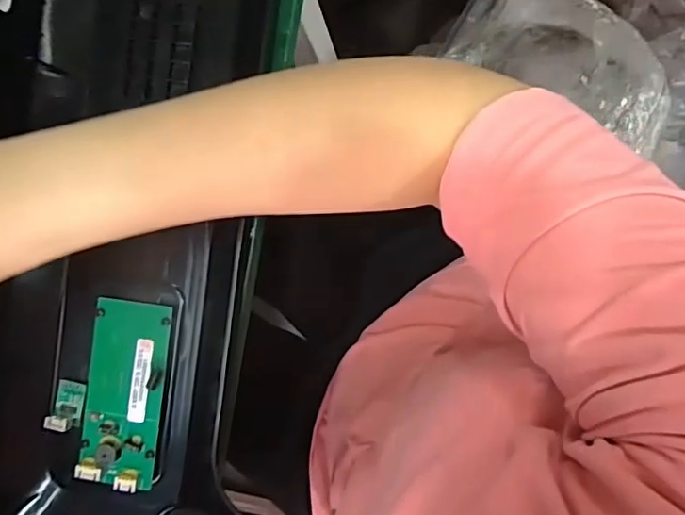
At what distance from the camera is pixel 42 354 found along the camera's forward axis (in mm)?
341

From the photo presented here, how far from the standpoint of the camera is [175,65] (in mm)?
336

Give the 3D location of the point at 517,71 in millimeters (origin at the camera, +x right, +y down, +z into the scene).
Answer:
(272, -290, 875)

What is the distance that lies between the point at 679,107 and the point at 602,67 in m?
0.139

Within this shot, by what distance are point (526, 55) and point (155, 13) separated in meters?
0.692

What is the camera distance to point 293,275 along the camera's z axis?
1.918 ft

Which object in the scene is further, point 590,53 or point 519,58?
point 519,58

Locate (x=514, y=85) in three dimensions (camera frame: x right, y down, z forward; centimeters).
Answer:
(8.0, -8.0, 26.1)

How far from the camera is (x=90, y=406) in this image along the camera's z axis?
1.122ft

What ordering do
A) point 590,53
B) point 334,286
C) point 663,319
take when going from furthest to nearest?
point 590,53, point 334,286, point 663,319

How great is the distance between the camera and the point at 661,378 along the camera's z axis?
162mm

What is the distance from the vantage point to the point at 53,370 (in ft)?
1.143

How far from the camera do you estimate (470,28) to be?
80.7 centimetres

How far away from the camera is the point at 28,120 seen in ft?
1.067

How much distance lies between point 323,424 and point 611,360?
357 mm

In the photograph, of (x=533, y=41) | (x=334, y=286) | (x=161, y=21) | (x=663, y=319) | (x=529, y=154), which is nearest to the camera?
(x=663, y=319)

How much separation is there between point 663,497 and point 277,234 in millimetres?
448

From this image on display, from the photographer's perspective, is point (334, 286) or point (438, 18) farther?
point (438, 18)

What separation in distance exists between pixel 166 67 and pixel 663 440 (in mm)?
311

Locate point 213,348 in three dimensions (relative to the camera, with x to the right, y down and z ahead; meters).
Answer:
(-0.080, 0.056, 0.353)

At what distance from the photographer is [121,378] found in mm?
340

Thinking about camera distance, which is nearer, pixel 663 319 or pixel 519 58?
pixel 663 319
